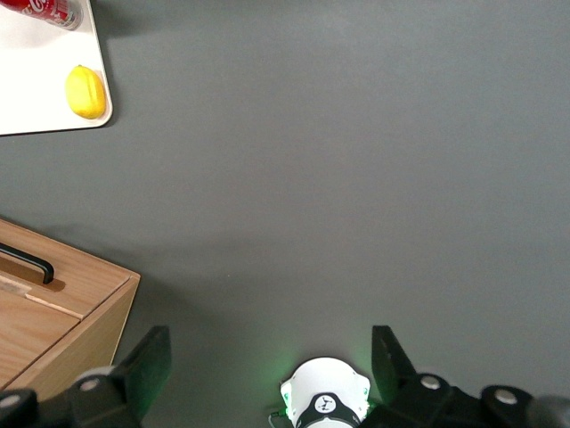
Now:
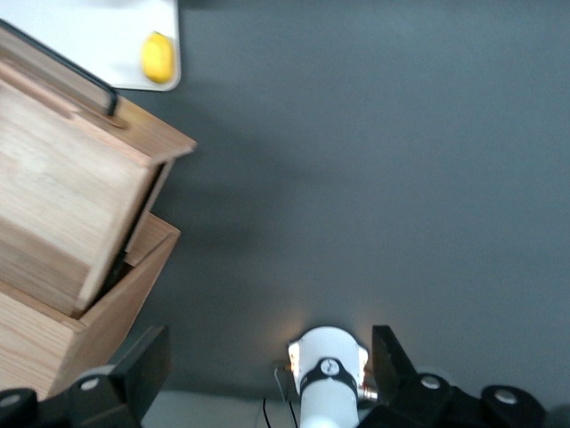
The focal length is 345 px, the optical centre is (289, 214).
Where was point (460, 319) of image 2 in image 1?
[463, 326]
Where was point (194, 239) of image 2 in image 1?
[157, 282]
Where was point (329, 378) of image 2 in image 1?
[325, 417]
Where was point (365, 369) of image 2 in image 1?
[368, 400]
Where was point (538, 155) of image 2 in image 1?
[506, 133]
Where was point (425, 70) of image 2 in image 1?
[369, 63]
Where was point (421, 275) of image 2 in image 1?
[411, 284]
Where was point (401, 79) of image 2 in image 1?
[345, 76]
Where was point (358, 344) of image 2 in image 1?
[356, 372]
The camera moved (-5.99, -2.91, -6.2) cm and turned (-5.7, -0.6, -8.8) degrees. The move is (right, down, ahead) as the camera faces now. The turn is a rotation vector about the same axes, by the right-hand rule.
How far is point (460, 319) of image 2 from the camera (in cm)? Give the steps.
In image 1: (463, 326)
Lens distortion: small
Without the rotation = (463, 326) rotated by (5.7, 0.6, 8.8) degrees = (446, 314)
Shift in x = 446 − 460 = -14 px
Pixels from centre = 446 − 289 = 157 px
Depth = (focal length × move right − pixels from centre × move ahead) / shift = (345 × (-5.99) − 157 × (-6.2)) / (-14) = (-2066.55 − (-973.4)) / (-14) = -1093.15 / (-14) = 78.1 cm
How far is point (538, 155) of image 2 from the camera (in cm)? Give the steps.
In image 1: (506, 133)
Lens distortion: small
Without the rotation = (506, 133) rotated by (5.7, 0.6, 8.8) degrees = (529, 131)
Shift in y = 131 − 155 = -24 px
Pixels from centre = 131 − 214 = -83 px
Depth = (focal length × move down − pixels from centre × move ahead) / shift = (345 × (-2.91) − (-83) × (-6.2)) / (-24) = (-1003.95 − 514.6) / (-24) = -1518.55 / (-24) = 63.3 cm
